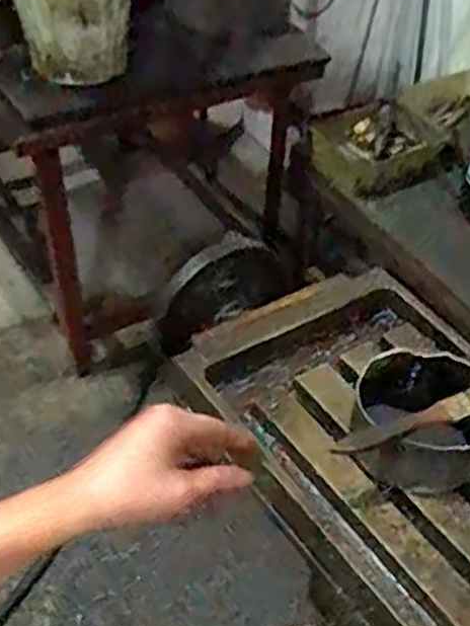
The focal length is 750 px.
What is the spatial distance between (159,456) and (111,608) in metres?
1.04

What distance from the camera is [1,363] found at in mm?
1840

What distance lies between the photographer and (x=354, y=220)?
1741 millimetres

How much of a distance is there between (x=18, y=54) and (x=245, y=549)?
98.2 centimetres

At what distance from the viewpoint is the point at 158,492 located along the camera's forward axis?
0.43 metres

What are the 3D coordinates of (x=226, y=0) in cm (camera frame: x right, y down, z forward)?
(-1.2, -57.1, 159.0)

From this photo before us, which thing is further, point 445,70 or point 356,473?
point 445,70

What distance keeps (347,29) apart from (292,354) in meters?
1.64

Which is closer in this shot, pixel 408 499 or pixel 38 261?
pixel 408 499

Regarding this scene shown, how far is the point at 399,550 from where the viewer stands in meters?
0.52

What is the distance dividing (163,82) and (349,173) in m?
0.43

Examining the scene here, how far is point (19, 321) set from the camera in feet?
6.12

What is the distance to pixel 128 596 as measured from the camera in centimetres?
137.0

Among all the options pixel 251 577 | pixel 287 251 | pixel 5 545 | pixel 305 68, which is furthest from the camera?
pixel 287 251

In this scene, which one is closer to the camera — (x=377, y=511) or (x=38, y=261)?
(x=377, y=511)

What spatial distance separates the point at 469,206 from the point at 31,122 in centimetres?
82.6

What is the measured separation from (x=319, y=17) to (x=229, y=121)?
44.4 centimetres

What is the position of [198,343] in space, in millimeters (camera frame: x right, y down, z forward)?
(-32, 31, 673)

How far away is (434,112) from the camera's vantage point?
6.032 feet

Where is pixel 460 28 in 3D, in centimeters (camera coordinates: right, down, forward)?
(55.8, -67.3, 201.2)

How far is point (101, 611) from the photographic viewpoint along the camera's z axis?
1.35m

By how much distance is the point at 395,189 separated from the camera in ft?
5.50

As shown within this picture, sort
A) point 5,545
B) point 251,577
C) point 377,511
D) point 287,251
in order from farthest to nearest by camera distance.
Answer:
point 287,251 → point 251,577 → point 377,511 → point 5,545
